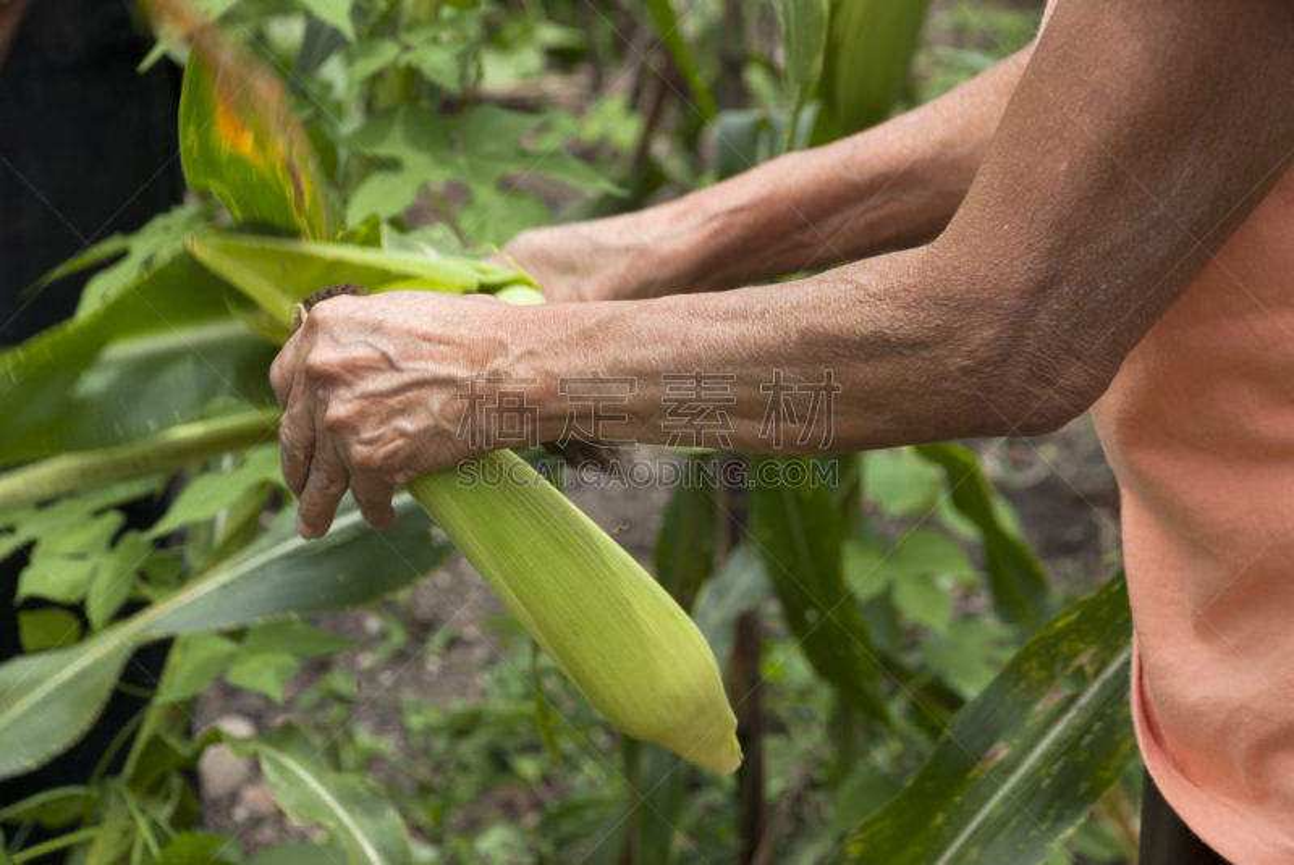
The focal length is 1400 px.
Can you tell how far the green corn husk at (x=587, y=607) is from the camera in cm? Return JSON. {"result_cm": 64.9}
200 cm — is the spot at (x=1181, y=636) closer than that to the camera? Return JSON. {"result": true}
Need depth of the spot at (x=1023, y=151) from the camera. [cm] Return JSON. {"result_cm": 54.3}
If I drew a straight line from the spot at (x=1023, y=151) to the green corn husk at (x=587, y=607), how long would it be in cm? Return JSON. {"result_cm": 27.7}
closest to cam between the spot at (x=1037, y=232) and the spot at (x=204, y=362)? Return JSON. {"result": "spot at (x=1037, y=232)"}
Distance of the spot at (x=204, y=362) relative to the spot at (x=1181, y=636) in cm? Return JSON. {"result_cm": 53.0}
